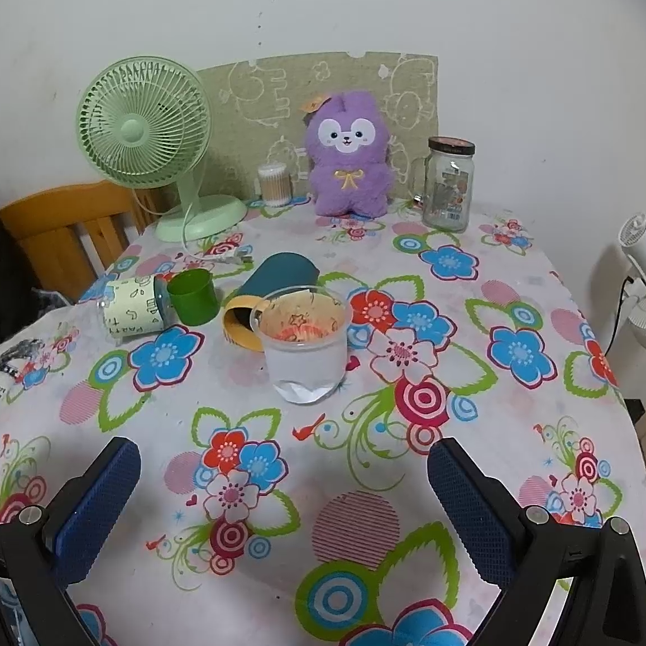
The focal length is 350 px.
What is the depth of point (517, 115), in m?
0.406
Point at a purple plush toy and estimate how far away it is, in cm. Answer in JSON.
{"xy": [350, 178], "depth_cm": 48.4}
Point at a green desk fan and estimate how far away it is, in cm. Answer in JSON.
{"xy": [142, 118], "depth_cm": 36.4}
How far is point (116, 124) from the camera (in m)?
0.369
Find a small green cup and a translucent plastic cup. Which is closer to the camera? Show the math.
Small green cup: pixel (189, 309), depth ≈ 36.1 cm
Translucent plastic cup: pixel (301, 324), depth ≈ 29.7 cm
Depths: 29.7 < 36.1
Answer: translucent plastic cup
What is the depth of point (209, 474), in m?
0.244
